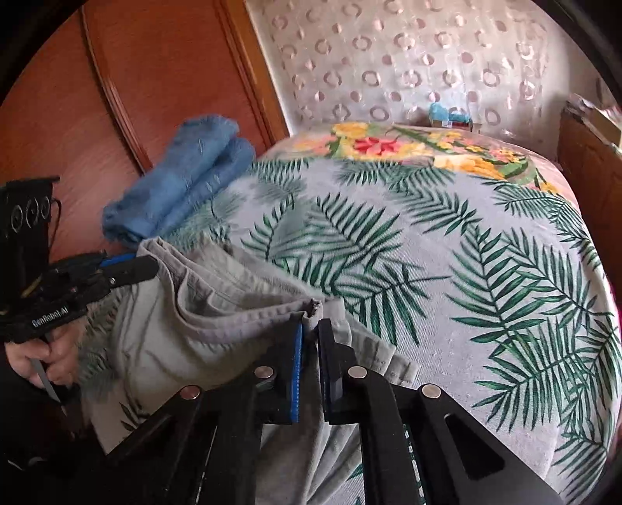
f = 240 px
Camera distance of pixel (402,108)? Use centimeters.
Approx. 150.1 centimeters
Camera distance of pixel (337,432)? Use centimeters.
Approx. 10.4 centimeters
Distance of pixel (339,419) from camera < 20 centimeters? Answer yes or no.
Yes
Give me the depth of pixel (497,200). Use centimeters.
Approx. 21.4 centimeters
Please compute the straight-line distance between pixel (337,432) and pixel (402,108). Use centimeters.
Approx. 206.9 centimeters
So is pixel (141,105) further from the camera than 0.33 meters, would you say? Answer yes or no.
Yes
